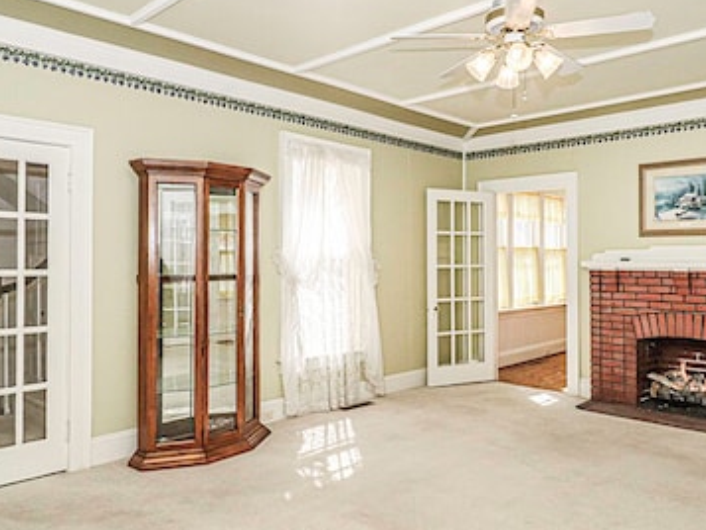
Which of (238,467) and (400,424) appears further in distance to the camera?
(400,424)

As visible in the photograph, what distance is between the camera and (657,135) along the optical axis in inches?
228

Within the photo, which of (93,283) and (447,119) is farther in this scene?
(447,119)

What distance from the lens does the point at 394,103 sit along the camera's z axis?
555 cm

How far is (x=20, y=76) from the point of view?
365 centimetres

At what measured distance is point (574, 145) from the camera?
6.31 metres

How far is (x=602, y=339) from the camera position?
5.96m

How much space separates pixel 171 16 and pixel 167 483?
2756 millimetres

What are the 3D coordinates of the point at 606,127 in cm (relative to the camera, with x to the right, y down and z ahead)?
(243, -132, 605)

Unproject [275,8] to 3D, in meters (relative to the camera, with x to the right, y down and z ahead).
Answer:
(-0.44, -1.46, 3.53)

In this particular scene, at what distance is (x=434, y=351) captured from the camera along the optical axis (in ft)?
21.0

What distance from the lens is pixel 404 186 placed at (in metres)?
6.36

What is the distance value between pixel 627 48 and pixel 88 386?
4151 mm

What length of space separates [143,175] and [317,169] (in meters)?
1.84

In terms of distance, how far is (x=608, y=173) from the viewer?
6092 mm

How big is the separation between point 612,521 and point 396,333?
3218 millimetres

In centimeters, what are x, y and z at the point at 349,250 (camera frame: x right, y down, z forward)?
(-4, -14, 568)

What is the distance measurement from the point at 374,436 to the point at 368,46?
110 inches

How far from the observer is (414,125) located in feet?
20.7

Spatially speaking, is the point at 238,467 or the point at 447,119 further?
the point at 447,119

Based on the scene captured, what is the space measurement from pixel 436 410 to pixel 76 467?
2942 mm

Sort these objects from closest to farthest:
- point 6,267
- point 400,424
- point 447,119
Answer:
1. point 6,267
2. point 400,424
3. point 447,119

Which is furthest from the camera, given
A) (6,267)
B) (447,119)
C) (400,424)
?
(447,119)
